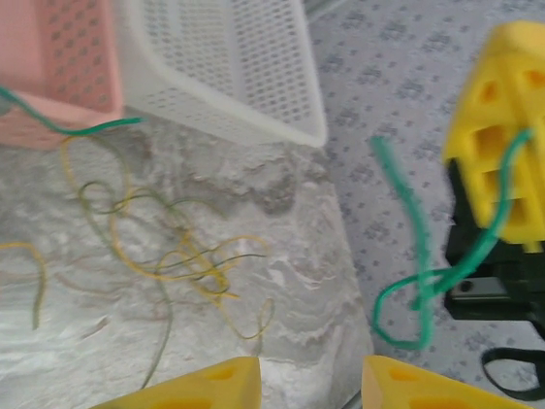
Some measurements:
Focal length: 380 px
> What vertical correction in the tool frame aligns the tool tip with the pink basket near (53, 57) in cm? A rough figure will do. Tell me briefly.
7 centimeters up.
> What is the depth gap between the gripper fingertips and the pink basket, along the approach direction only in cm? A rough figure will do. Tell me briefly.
25 centimeters from the fingertips.
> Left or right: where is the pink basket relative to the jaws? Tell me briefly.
I'd say left.
